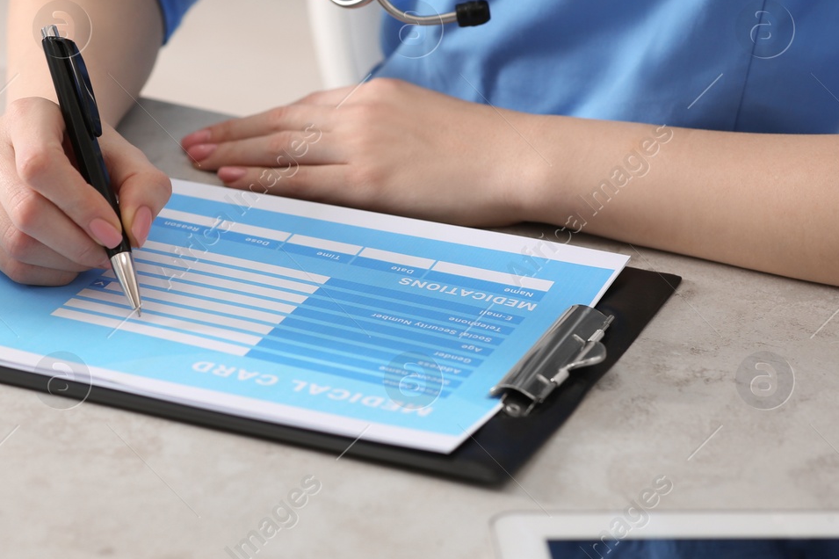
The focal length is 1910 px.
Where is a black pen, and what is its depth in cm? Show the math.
Position in the image: (85, 141)
Opposite edges: (52, 26), (139, 310)
Span in the image = sqrt((139 - 52)**2 + (310 - 26)**2) = 297 px
Real span ~ 11.2 cm
Distance from the camera = focal length * real span / span in the image = 1910 * 11.2 / 297 = 72.0 cm
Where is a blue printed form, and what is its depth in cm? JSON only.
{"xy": [254, 310], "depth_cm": 69.3}
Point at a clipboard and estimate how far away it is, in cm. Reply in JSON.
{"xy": [456, 465], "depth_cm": 61.8}
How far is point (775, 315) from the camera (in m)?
0.712
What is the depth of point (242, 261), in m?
0.727
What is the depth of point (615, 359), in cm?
67.7
